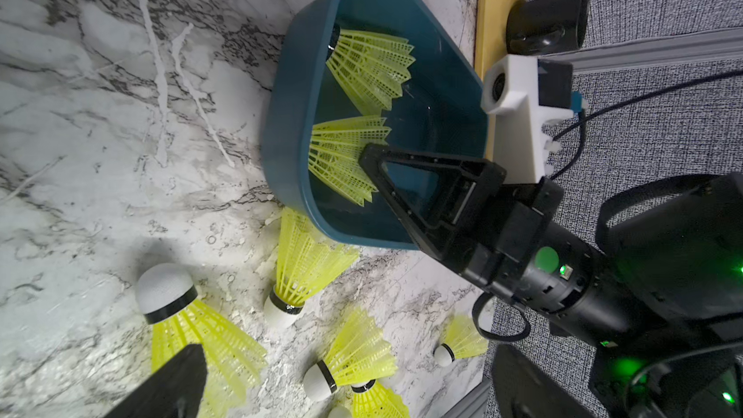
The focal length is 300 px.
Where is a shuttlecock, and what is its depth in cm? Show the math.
Position in the image: (186, 322)
Edges: (157, 265), (234, 406)
Span in pixels = √((234 − 157)² + (406 − 265)²) = 161 px
Actual span ≈ 7.9 cm
Depth = focal length × actual span ÷ span in pixels = 300 × 7.9 ÷ 161 = 14.7 cm
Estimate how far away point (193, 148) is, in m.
0.174
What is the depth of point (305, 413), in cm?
27.2
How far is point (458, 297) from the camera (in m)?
0.496
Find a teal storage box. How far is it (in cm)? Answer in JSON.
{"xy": [436, 118], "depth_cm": 34.4}
